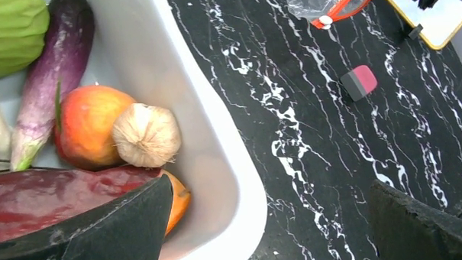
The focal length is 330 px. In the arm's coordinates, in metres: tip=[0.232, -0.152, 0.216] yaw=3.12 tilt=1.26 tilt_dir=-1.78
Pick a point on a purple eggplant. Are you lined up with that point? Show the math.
Purple eggplant: at (56, 72)
Where the gripper would land, going straight down: (181, 217)
Error right in the image ≈ -0.107 m
Error up in the image ≈ 0.114 m
Image right, in the arm's axes = (cos(yaw), sin(yaw)) = (cos(3.12), sin(3.12)) = (-1.000, 0.022)
Image up, in the arm's axes = (-sin(yaw), cos(yaw)) = (-0.022, -1.000)
Move = error right × image right + error up × image up = -0.107 × (-1.000, 0.022) + 0.114 × (-0.022, -1.000) = (0.104, -0.116) m
New position = tip + move = (0.232, -0.152) + (0.104, -0.116) = (0.336, -0.268) m
Length of the move = √(0.104² + (-0.116)²) = 0.156 m
Lined up (within 0.02 m)? 0.156 ≥ 0.02, so no
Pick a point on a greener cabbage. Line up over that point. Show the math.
Greener cabbage: at (0, 4)
Where the gripper would land, going straight down: (181, 217)
Error right in the image ≈ -0.141 m
Error up in the image ≈ 0.127 m
Image right, in the arm's axes = (cos(yaw), sin(yaw)) = (cos(3.12), sin(3.12)) = (-1.000, 0.022)
Image up, in the arm's axes = (-sin(yaw), cos(yaw)) = (-0.022, -1.000)
Move = error right × image right + error up × image up = -0.141 × (-1.000, 0.022) + 0.127 × (-0.022, -1.000) = (0.138, -0.130) m
New position = tip + move = (0.232, -0.152) + (0.138, -0.130) = (0.370, -0.282) m
Length of the move = √(0.138² + (-0.130)²) = 0.190 m
Lined up before moving (within 0.02 m)? 0.190 ≥ 0.02, so no
